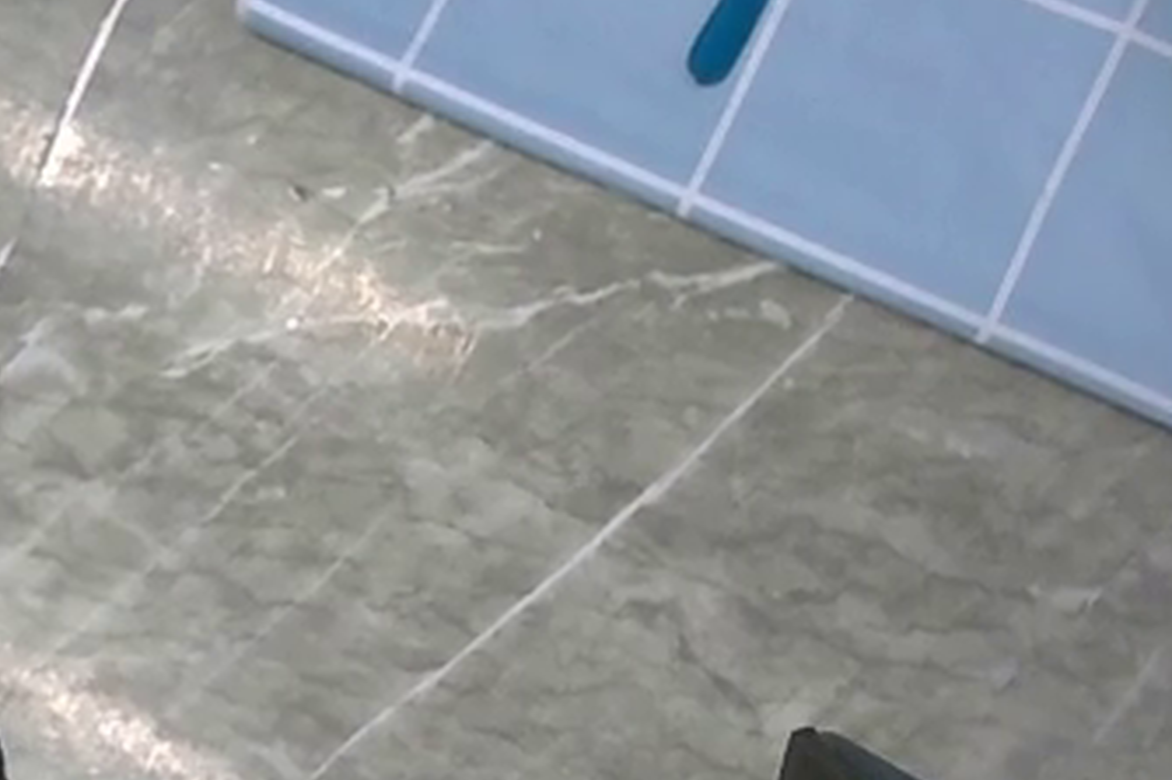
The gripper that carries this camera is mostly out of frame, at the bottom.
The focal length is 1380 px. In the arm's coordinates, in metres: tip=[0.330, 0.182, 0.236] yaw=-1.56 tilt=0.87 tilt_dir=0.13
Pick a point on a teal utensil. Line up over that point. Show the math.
Teal utensil: at (722, 43)
Spot straight below the gripper: (540, 651)
Gap right in the image ~ 0.048 m
Gap up in the image ~ 0.158 m
Image right, in the arm's axes = (cos(yaw), sin(yaw)) = (cos(-1.56), sin(-1.56)) = (0.011, -1.000)
Image up, in the arm's axes = (-sin(yaw), cos(yaw)) = (1.000, 0.011)
Move = gap right * image right + gap up * image up = 0.048 * (0.011, -1.000) + 0.158 * (1.000, 0.011) = (0.159, -0.046) m
Target = tip + move = (0.330, 0.182) + (0.159, -0.046) = (0.489, 0.136) m
Length of the move = sqrt(0.159**2 + (-0.046)**2) = 0.166 m
Already lined up (within 0.02 m)? 0.166 >= 0.02, so no
